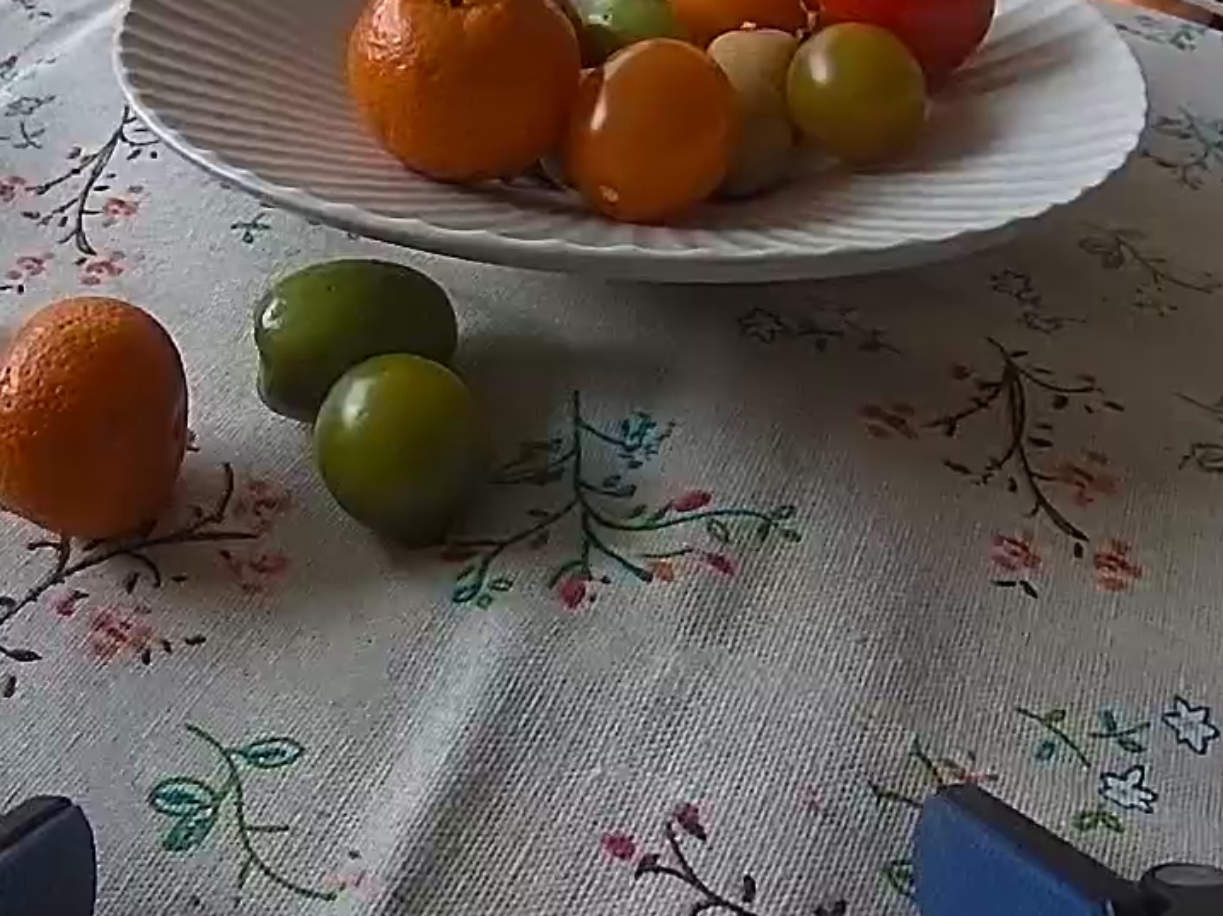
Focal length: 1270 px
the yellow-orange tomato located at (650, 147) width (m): 0.026
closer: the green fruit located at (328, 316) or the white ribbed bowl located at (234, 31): green fruit
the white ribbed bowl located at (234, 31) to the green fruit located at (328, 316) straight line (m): 0.093
